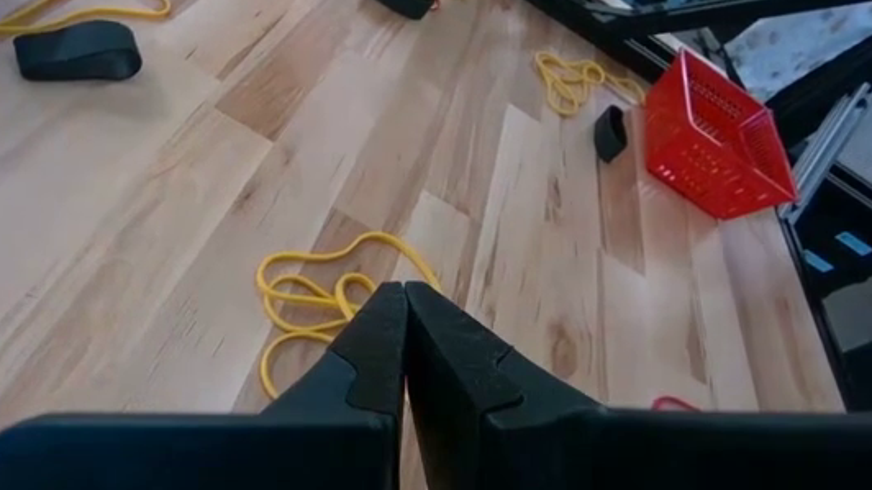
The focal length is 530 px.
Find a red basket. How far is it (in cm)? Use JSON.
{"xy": [713, 145], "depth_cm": 41.8}
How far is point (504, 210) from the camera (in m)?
0.345
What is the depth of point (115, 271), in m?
0.215
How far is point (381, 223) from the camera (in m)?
0.292
